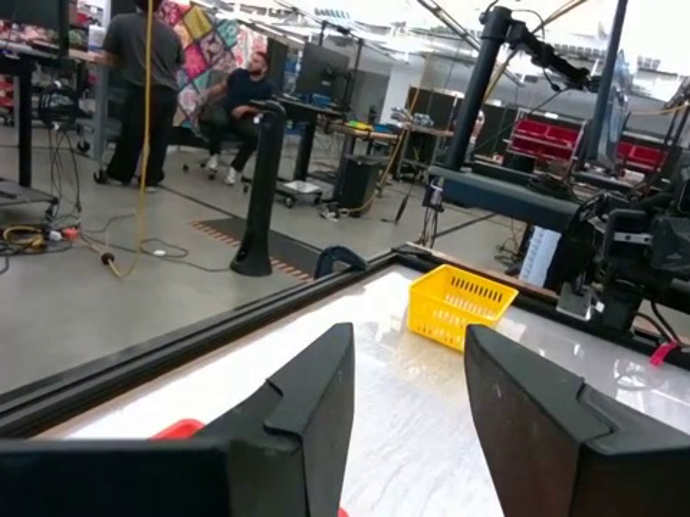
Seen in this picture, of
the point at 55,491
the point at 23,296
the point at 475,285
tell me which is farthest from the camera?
the point at 23,296

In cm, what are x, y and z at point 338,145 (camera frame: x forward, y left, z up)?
(569.4, 7.1, 137.1)

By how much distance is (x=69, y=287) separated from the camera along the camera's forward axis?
2355mm

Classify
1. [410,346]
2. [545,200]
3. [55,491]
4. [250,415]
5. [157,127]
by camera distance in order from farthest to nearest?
[157,127] > [545,200] > [410,346] > [250,415] > [55,491]

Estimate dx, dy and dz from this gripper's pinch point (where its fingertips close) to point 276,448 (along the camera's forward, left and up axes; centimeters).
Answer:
(-5.7, 2.3, -0.1)

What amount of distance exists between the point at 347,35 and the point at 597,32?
2.429m

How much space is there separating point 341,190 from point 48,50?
263.4 cm

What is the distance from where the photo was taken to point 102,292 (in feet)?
7.788

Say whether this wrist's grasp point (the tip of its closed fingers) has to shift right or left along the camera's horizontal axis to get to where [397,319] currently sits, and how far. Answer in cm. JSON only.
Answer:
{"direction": "right", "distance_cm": 5.2}

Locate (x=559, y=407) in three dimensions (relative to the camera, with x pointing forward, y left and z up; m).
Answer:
(0.066, -0.031, -0.022)

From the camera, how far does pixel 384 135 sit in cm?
494.7

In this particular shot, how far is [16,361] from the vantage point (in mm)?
1735

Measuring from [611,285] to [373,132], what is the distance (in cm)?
445.1

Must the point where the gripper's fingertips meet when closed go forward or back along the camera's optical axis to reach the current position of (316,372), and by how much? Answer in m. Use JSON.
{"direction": "back", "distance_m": 0.030}

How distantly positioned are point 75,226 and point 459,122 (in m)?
2.808

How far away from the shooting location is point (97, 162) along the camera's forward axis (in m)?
4.432

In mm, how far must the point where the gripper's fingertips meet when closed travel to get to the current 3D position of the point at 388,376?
370

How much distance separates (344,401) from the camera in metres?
0.087

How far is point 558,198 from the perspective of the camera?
1083 millimetres

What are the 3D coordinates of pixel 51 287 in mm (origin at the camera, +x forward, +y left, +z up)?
(2319, 1424, -143)

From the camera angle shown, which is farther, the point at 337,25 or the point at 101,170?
the point at 337,25

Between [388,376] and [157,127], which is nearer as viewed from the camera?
[388,376]

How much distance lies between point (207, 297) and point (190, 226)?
1254 mm

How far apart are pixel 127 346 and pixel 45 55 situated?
2.091 meters

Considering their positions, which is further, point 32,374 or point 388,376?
point 32,374

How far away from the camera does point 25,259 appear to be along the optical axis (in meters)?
2.547

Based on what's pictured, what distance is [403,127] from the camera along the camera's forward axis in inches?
196.31
